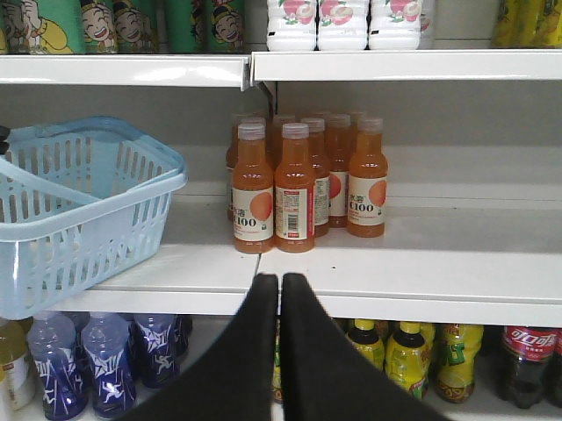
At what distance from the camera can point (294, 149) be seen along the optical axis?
637 mm

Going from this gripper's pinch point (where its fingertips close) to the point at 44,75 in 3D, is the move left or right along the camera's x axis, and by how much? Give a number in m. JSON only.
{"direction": "left", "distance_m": 0.260}

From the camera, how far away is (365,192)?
2.306 feet

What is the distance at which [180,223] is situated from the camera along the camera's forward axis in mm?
793

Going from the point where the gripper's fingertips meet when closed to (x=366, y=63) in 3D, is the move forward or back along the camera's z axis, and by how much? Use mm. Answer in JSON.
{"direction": "forward", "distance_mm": 338}

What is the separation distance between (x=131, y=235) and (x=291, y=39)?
33.4 centimetres

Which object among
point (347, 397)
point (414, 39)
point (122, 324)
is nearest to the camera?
point (347, 397)

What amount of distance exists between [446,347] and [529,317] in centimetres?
22.2

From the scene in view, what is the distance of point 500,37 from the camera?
2.389ft

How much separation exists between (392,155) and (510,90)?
23.5 cm

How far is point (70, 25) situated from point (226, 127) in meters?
0.371

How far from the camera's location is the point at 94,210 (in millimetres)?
509

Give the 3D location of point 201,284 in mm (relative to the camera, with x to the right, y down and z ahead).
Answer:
(-105, 118, 588)

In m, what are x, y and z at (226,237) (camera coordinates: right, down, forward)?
(-0.089, 0.067, 0.735)

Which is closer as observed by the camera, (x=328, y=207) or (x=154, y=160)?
(x=154, y=160)

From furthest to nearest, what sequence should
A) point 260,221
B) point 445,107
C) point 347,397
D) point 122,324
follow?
point 445,107
point 122,324
point 260,221
point 347,397

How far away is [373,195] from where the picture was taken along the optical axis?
0.703m

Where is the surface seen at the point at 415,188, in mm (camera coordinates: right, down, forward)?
(272, -19, 866)

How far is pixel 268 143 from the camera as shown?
2.248 ft

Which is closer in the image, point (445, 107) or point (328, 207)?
point (328, 207)

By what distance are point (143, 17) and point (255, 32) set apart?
0.627 feet

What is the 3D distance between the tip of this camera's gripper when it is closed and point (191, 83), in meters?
0.405

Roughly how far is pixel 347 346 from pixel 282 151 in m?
0.606

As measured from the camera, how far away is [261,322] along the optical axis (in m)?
0.089

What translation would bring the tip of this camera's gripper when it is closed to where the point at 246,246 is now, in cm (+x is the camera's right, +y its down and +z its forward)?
(-5.1, 4.5, 55.2)

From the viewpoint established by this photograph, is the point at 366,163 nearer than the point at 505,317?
No

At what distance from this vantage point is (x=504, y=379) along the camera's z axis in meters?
0.761
